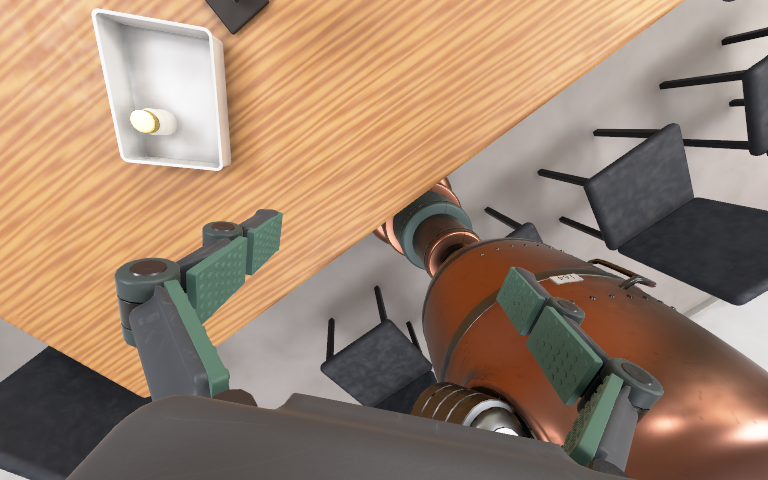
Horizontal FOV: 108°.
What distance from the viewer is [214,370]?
63 millimetres

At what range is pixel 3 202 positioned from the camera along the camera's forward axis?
29.41 inches

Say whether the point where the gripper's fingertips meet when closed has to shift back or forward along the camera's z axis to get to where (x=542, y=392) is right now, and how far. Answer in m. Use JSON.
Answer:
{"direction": "forward", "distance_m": 0.145}

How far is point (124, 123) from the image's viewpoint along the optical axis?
0.674 meters

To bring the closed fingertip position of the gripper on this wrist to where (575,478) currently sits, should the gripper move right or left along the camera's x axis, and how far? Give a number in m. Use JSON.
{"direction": "right", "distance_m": 0.023}

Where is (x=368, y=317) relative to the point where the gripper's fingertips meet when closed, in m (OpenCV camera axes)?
(-0.118, 0.547, 1.843)

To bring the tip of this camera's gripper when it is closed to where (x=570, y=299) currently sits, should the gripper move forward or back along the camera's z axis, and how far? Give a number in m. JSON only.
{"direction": "forward", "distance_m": 0.218}

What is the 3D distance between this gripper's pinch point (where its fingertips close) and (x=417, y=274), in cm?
179.7

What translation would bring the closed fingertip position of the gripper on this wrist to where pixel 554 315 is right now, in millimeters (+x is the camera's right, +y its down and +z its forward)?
(70, 23, -44)

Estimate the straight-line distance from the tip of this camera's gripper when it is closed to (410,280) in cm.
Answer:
180.7

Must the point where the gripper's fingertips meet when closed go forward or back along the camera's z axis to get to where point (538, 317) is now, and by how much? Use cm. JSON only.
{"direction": "back", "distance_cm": 2.6}

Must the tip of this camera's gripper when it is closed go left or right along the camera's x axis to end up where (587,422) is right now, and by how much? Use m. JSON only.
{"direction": "right", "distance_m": 0.048}

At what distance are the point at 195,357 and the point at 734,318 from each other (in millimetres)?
3772

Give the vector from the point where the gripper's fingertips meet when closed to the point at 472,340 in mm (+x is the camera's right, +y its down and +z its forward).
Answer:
(130, 144, 262)

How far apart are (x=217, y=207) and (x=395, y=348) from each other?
1166mm

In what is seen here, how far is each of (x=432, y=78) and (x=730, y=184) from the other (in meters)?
2.691

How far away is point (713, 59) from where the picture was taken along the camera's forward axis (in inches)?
65.96

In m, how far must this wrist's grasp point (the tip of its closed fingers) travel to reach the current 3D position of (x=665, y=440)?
0.310

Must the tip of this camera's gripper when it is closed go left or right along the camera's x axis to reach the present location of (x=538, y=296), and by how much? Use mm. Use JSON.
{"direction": "right", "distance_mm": 71}

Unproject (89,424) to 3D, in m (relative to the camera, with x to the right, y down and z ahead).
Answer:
(-1.100, 0.689, 1.045)
